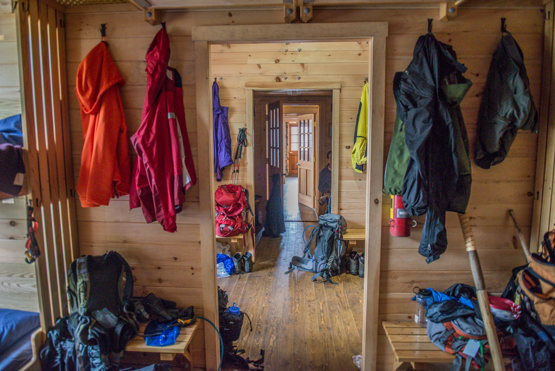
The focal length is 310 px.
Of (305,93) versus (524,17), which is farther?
(305,93)

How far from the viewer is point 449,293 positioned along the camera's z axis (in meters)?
1.79

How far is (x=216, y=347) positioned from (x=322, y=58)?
2.98 meters

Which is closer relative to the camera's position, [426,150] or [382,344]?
[426,150]

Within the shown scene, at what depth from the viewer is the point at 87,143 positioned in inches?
66.7

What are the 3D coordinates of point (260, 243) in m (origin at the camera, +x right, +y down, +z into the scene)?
(-0.25, 0.86, 4.59)

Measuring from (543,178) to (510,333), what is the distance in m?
0.84

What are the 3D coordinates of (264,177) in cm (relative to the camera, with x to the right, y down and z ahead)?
(-20, -13, 489)

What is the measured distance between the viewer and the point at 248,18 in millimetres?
1705

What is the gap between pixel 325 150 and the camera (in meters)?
5.32

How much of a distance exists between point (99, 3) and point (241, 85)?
192 centimetres

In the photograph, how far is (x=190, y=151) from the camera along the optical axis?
1.79m

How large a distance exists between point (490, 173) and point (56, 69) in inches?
98.5

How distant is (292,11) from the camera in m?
1.63

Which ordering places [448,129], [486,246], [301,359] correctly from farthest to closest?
1. [301,359]
2. [486,246]
3. [448,129]

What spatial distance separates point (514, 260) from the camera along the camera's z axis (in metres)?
1.81

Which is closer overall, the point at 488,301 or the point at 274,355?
the point at 488,301

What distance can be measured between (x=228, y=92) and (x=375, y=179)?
2400mm

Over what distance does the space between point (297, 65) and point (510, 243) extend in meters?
2.63

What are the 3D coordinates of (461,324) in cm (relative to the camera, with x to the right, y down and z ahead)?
(93, 70, 157)

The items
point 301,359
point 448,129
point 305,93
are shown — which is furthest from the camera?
point 305,93

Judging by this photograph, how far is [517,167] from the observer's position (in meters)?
1.76

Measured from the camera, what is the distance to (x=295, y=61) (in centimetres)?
349
